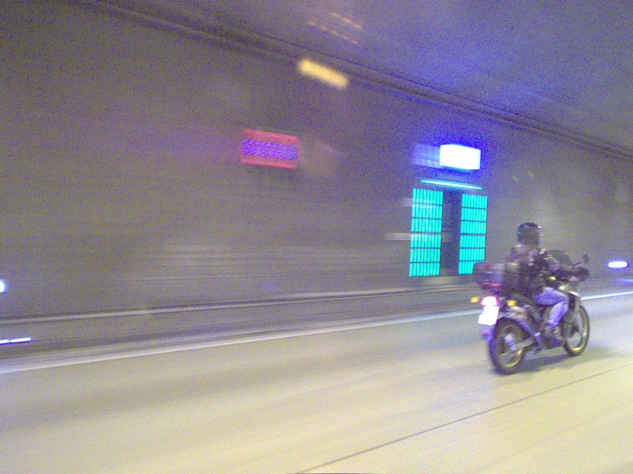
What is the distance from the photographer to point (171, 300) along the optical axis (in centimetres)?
690

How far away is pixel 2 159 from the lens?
5.71m

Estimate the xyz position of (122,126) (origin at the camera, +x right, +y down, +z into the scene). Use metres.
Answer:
(-3.09, -1.71, 6.42)

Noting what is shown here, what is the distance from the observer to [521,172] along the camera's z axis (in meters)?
11.8

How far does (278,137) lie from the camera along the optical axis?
747 centimetres

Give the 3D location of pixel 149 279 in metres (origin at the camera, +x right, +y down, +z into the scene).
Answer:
(-2.83, 0.71, 6.78)

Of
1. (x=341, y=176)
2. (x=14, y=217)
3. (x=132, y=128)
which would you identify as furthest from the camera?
(x=341, y=176)

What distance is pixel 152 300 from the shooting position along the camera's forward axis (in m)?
6.74

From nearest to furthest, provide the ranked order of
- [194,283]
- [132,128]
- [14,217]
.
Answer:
[14,217], [132,128], [194,283]

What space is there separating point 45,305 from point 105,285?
806 mm

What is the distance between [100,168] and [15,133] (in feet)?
3.59

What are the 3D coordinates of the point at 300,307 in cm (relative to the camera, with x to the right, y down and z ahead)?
(-30, 127, 738)

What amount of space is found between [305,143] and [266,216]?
1649 millimetres

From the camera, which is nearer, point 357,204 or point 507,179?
point 357,204

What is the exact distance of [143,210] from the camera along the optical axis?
21.6ft

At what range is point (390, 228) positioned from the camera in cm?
929

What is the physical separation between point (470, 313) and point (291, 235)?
181 inches

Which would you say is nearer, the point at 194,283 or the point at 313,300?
the point at 194,283

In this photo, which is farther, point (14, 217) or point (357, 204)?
point (357, 204)

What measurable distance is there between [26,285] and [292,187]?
4597mm

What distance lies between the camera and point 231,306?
7.25 meters

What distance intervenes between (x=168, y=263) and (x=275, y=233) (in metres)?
2.02

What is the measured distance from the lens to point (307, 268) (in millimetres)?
8155
